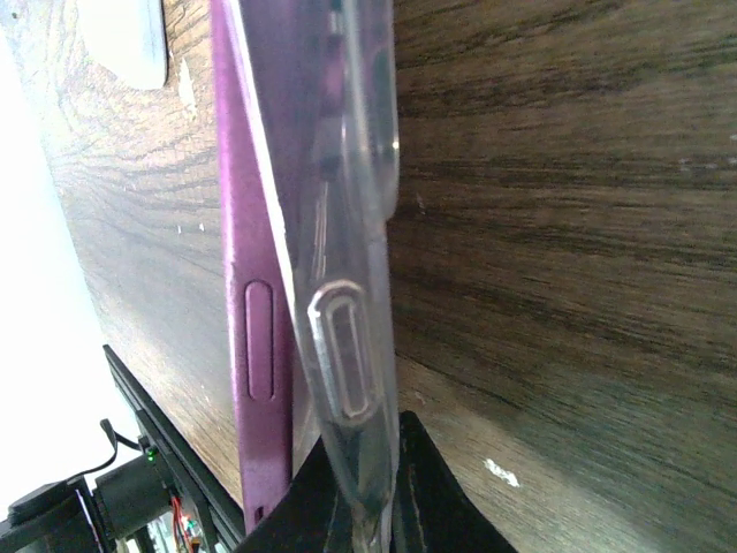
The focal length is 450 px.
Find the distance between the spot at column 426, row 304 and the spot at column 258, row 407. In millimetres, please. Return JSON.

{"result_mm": 50}

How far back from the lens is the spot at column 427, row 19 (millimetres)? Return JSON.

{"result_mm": 81}

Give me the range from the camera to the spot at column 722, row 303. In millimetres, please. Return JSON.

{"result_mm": 59}

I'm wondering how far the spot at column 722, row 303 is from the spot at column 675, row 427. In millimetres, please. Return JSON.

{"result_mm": 22}

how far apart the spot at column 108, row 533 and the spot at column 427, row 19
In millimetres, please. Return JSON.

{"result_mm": 490}

